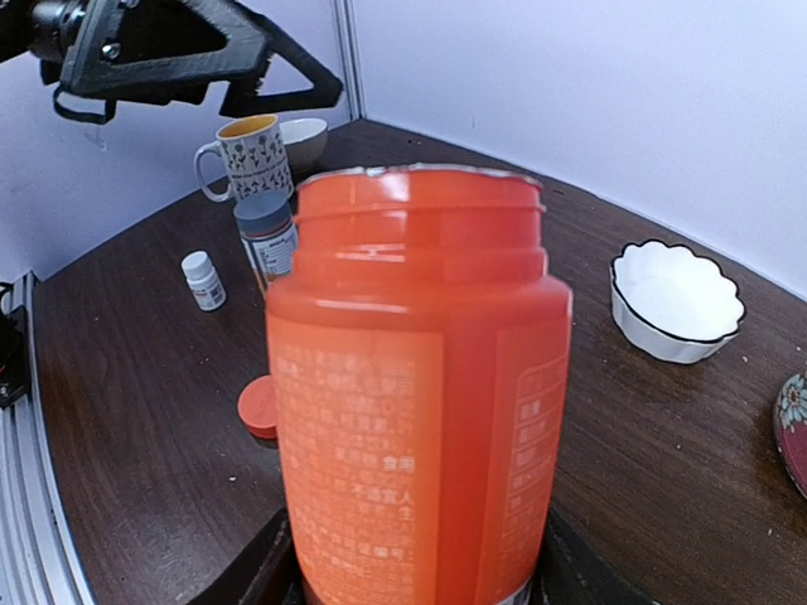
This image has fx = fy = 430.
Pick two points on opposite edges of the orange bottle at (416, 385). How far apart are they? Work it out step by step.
Physical size ≈ 4.5 cm
Endpoints: (275, 385), (565, 385)
Apparent size = 565 - 275 = 290 px
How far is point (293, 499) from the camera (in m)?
0.066
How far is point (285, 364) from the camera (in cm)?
6.0
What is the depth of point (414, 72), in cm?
70.9
